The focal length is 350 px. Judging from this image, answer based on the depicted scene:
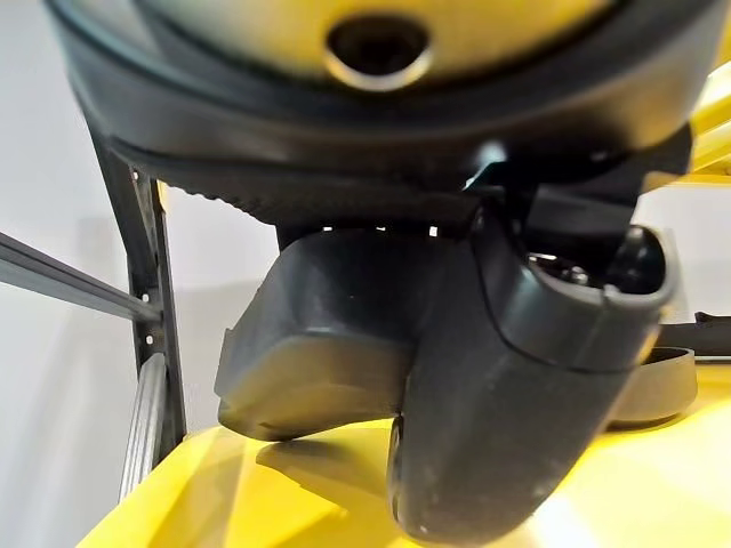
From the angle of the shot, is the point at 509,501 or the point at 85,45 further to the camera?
the point at 509,501

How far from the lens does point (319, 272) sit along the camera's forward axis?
8.2cm

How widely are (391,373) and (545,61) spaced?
68 millimetres

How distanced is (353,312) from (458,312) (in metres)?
0.024

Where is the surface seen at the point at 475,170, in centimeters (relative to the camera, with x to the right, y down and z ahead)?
(1.7, -2.1, 6.2)

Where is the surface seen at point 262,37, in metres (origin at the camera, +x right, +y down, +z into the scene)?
(-0.016, -0.034, 0.047)

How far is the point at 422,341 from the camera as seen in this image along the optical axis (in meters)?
0.079

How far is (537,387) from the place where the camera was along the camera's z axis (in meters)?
0.061

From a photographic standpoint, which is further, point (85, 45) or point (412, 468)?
point (412, 468)

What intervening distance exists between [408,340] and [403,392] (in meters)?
0.020

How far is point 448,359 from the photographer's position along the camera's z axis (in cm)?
7.2

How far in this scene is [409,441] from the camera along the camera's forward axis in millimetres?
84

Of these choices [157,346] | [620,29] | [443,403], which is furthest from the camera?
[157,346]

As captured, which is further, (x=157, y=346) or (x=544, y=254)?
(x=157, y=346)

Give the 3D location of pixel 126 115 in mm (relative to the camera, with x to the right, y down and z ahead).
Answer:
(-41, -28, 56)

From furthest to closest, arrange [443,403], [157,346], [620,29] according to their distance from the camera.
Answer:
[157,346] > [443,403] > [620,29]

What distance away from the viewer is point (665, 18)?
0.145 ft

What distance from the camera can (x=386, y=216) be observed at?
76 millimetres

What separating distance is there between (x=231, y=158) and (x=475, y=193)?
1.80 inches

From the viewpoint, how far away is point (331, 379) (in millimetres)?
90

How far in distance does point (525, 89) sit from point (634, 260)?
0.035 meters

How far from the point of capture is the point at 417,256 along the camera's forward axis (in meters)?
0.081

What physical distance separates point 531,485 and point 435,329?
0.128ft
